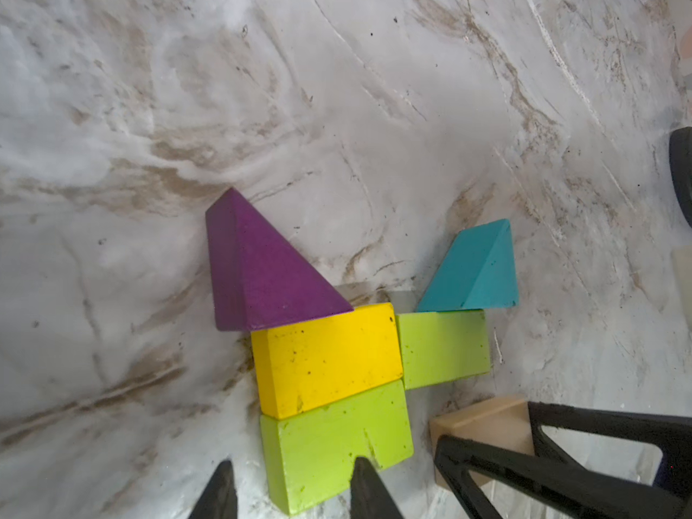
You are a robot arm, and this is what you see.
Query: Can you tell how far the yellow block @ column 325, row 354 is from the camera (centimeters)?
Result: 13.4 cm
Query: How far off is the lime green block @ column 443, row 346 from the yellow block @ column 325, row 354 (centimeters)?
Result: 6.5 cm
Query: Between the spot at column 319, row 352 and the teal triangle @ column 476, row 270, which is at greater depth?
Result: The teal triangle @ column 476, row 270
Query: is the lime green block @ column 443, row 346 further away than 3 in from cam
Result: Yep
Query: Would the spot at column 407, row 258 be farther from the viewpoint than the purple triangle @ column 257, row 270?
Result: Yep
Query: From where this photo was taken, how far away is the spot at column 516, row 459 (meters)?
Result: 0.144 m
